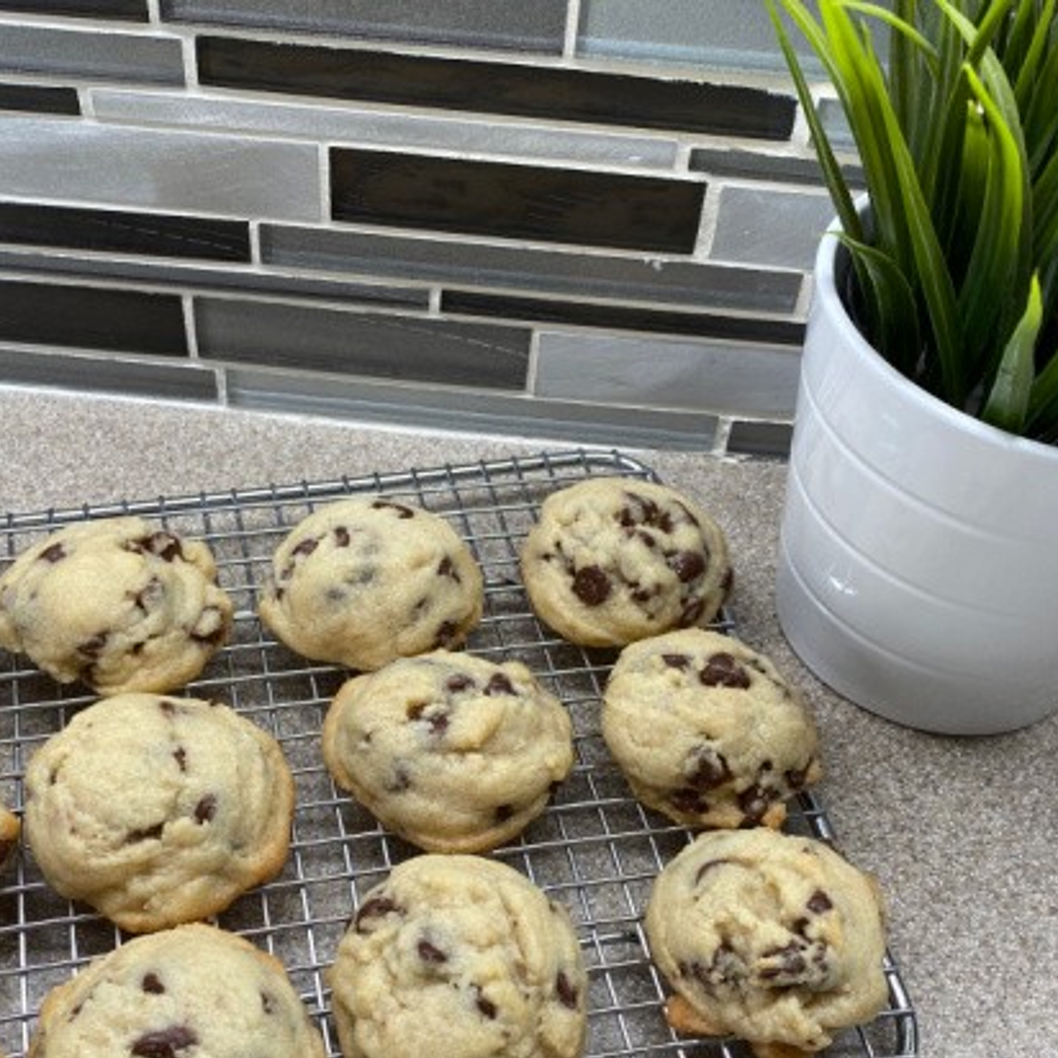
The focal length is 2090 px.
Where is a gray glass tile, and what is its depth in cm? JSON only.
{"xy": [389, 127], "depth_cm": 63.0}
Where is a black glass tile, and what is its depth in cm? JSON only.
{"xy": [496, 88], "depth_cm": 61.4}
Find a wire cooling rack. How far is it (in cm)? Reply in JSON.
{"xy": [283, 915], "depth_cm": 57.1}
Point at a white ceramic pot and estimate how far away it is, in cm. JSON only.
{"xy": [969, 543], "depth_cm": 54.7}
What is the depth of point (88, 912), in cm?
56.7
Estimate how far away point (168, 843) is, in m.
0.548
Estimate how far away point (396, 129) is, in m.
0.630
